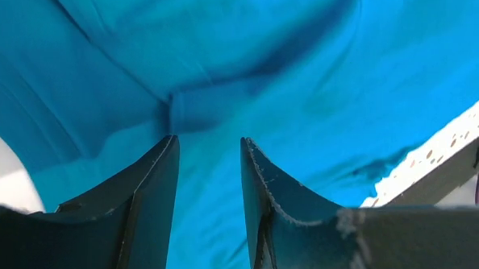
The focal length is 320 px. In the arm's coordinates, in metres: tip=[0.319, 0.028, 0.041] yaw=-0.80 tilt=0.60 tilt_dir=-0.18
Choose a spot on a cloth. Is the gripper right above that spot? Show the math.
Cloth: pixel (304, 23)
Going straight down, the gripper lands at: (185, 114)
Error right in the picture ~ 0.079 m
Error up in the picture ~ 0.039 m
Picture right, in the arm's axes = (cos(yaw), sin(yaw)) = (cos(-0.80), sin(-0.80)) = (0.697, -0.717)
Picture up, in the arm's axes = (-sin(yaw), cos(yaw)) = (0.717, 0.697)
Move = error right * picture right + error up * picture up = 0.079 * (0.697, -0.717) + 0.039 * (0.717, 0.697) = (0.083, -0.029) m
New position = tip + move = (0.319, 0.028) + (0.083, -0.029) = (0.402, -0.001) m
Distance to move = sqrt(0.083**2 + (-0.029)**2) = 0.088 m
Lined up (within 0.02 m)? 0.088 >= 0.02, so no
